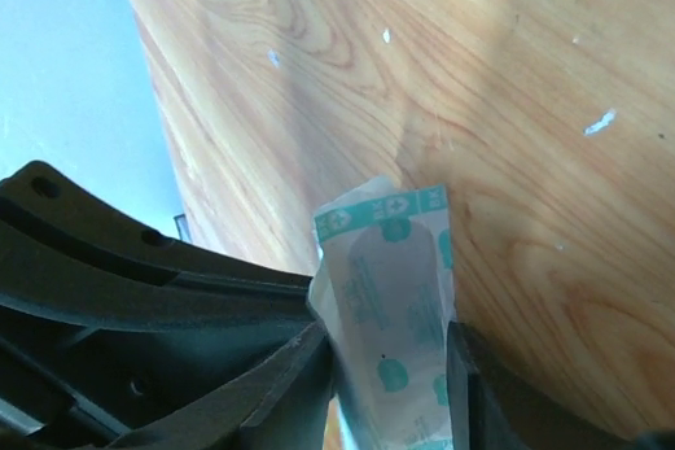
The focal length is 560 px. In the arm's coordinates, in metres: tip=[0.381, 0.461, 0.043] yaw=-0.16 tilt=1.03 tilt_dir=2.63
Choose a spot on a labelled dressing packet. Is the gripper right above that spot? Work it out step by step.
Labelled dressing packet: pixel (381, 285)
Spot straight below the gripper: (389, 330)
Offset right in the image ~ -0.002 m
Offset up in the image ~ 0.014 m
Image right, in the arm's axes = (cos(yaw), sin(yaw)) = (cos(-0.16), sin(-0.16)) = (0.987, -0.159)
Image up, in the arm's axes = (-sin(yaw), cos(yaw)) = (0.159, 0.987)
Move = offset right * image right + offset up * image up = -0.002 * (0.987, -0.159) + 0.014 * (0.159, 0.987) = (0.000, 0.014) m
Goal = tip + move = (0.381, 0.461) + (0.000, 0.014) = (0.381, 0.475) m
Length of the move = sqrt(0.000**2 + 0.014**2) = 0.014 m
Lined up (within 0.02 m)? 0.014 < 0.02, so yes
